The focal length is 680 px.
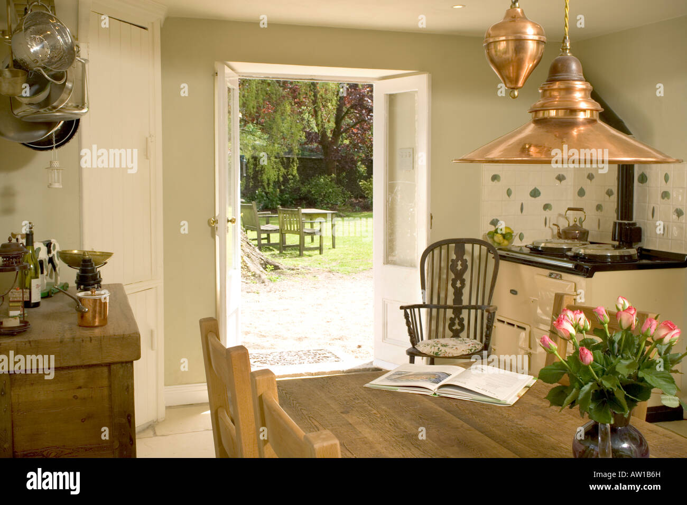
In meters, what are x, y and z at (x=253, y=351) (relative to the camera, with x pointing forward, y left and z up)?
(6.25, 0.82, -0.90)

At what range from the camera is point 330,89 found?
32.9 feet

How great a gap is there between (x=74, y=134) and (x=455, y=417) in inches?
93.8

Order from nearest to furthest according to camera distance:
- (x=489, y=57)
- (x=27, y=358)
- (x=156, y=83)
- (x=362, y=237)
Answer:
(x=489, y=57)
(x=27, y=358)
(x=156, y=83)
(x=362, y=237)

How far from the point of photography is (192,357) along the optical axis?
455cm

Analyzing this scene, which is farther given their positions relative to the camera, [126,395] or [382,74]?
[382,74]

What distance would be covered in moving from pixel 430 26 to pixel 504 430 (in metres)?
3.45

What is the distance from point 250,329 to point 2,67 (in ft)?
15.2

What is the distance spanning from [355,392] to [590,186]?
3.54 m

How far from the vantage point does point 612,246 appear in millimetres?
4625

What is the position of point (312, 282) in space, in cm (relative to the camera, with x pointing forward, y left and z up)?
(930, 43, -41)

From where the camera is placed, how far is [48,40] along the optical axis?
8.12 ft

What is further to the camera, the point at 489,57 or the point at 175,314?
the point at 175,314

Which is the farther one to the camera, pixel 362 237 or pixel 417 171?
pixel 362 237

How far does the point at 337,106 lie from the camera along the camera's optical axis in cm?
1065

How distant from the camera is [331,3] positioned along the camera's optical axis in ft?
13.0

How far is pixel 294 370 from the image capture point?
534 cm

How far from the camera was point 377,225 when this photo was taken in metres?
5.21

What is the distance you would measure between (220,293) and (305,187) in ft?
21.3

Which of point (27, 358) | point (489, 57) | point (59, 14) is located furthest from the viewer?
point (59, 14)

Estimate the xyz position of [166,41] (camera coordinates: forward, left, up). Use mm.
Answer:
(4344, 1127, 1343)

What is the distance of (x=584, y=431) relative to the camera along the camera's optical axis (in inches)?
62.7

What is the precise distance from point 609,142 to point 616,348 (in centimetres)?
51
